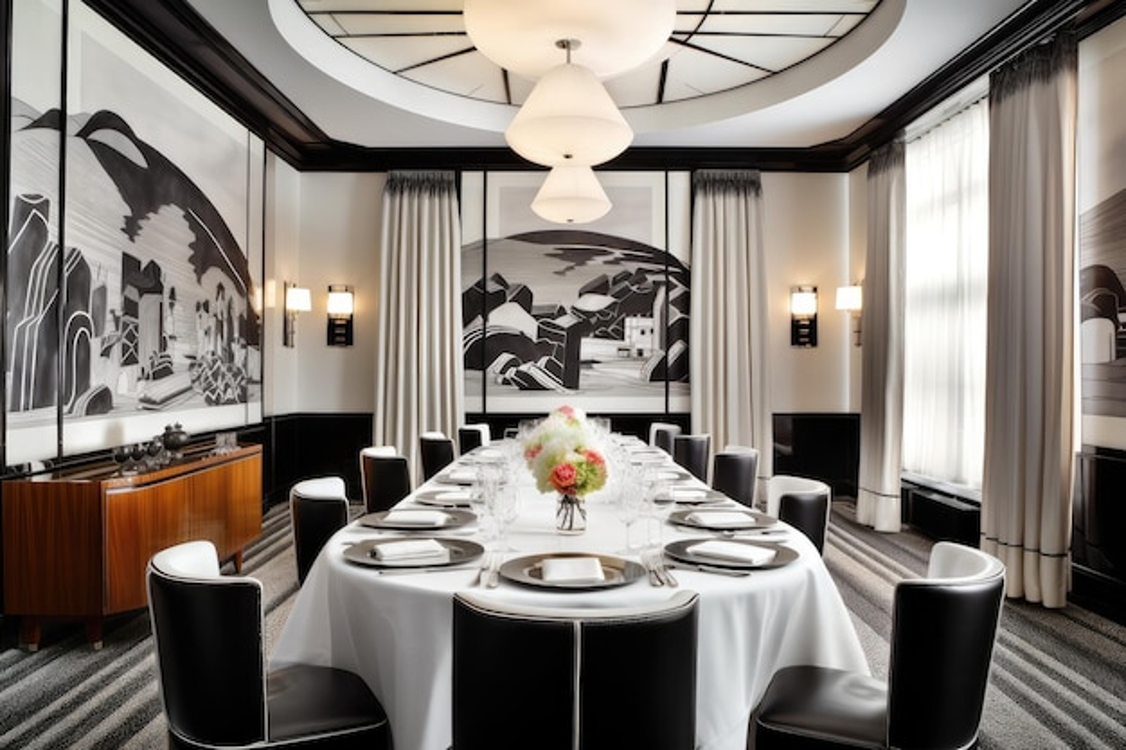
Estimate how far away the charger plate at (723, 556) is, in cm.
218.2
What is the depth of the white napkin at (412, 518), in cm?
274.4
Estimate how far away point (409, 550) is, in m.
2.189
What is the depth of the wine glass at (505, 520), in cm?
237.5
